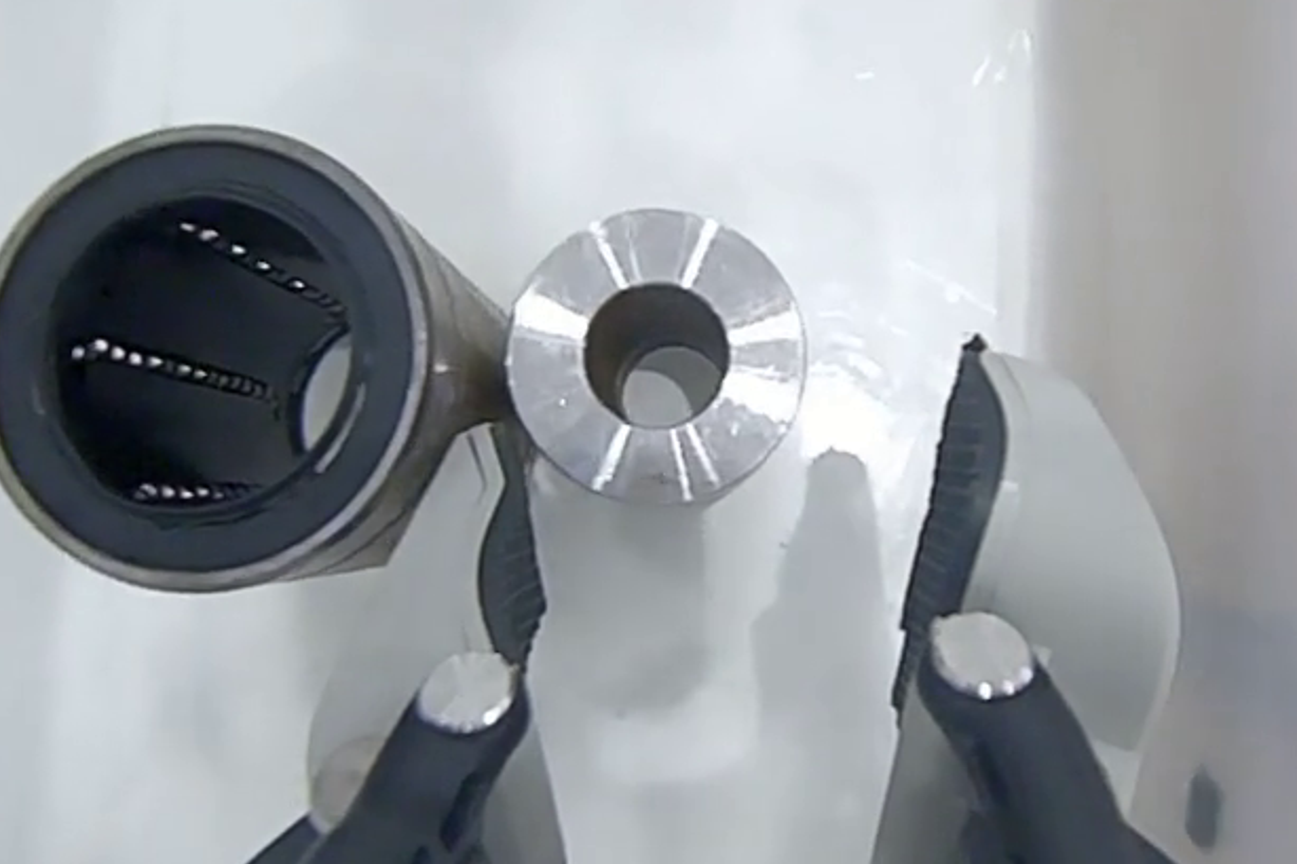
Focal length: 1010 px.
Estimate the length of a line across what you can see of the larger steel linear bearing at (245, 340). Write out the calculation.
Physical size ~ 5.1 cm
Edges: (59, 546), (376, 197)
Size in the image = sqrt((376 - 59)**2 + (546 - 197)**2) = 471 px
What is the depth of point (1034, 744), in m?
0.081
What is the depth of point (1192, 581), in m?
0.133
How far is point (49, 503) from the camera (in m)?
0.107
